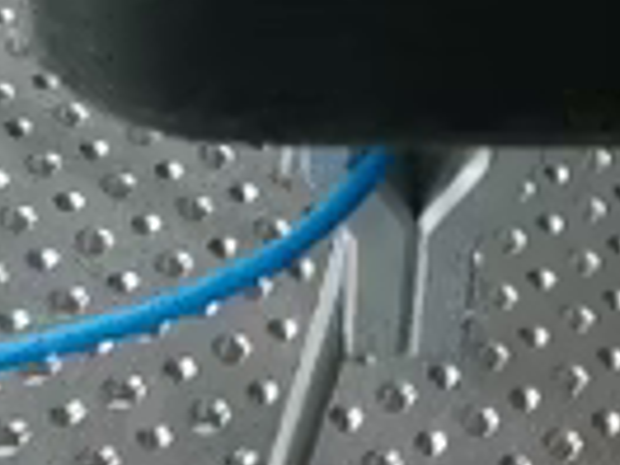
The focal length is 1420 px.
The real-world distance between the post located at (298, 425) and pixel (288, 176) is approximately 4.4 inches.
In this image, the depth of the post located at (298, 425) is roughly 10.8 inches.
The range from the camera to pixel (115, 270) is 13.4 inches.
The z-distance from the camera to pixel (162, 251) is 13.7 inches.
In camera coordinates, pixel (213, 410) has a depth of 12.6 inches.
